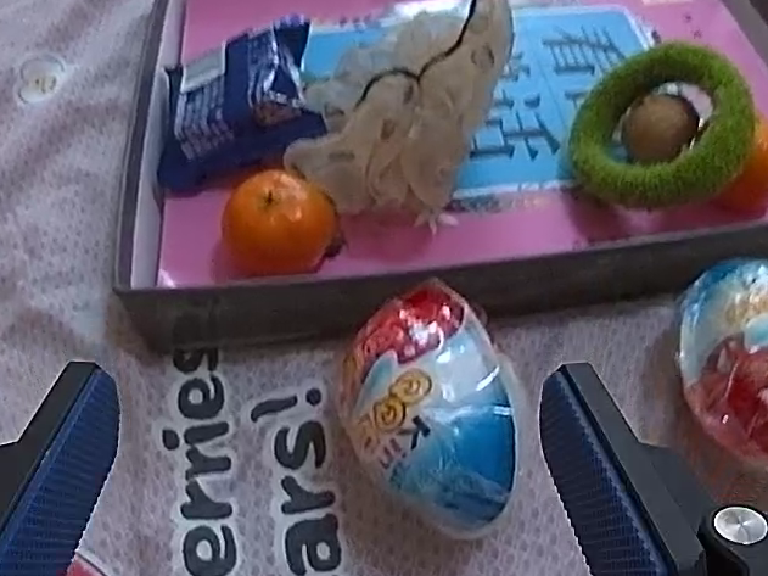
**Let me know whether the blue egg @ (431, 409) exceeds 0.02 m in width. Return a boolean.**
True

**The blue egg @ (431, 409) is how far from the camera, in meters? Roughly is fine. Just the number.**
0.18

